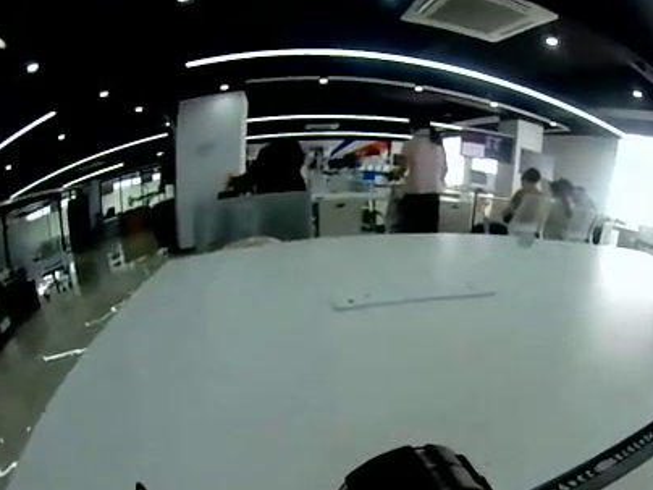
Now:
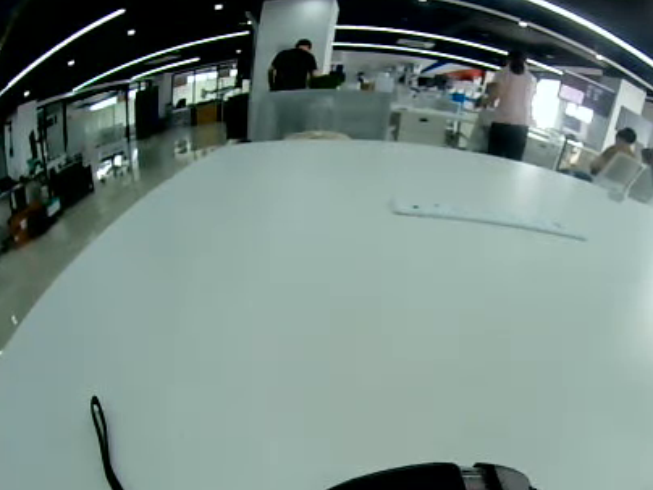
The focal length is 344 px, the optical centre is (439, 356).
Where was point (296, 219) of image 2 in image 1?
[260, 327]
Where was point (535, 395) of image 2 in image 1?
[479, 423]
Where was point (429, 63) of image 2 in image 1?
[337, 144]
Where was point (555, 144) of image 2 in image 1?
[466, 201]
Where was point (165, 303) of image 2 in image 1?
[174, 410]
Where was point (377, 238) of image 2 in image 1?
[331, 333]
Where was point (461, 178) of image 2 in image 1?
[387, 263]
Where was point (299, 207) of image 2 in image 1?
[259, 317]
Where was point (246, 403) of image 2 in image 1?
[270, 472]
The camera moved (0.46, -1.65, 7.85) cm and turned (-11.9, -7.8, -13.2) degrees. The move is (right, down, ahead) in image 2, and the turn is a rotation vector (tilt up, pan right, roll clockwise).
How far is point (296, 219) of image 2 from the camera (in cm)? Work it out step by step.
Same point in image 1: (260, 327)
Lens distortion: too large to triangulate
Depth ≈ 35.3 cm
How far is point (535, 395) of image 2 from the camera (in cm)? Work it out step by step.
Same point in image 1: (479, 423)
Lens distortion: small
Without the rotation = (479, 423) rotated by (11.9, 7.8, 13.2) degrees = (518, 365)
Shift in y = 365 − 395 = -30 px
Pixels from centre = 365 − 356 = 9 px
Depth = (focal length × move down − pixels from centre × move ahead) ÷ shift = (344 × (-1.65) − 9 × 7.85) ÷ (-30) = (-567.6 − 70.65) ÷ (-30) = -638.25 ÷ (-30) = 21.3 cm
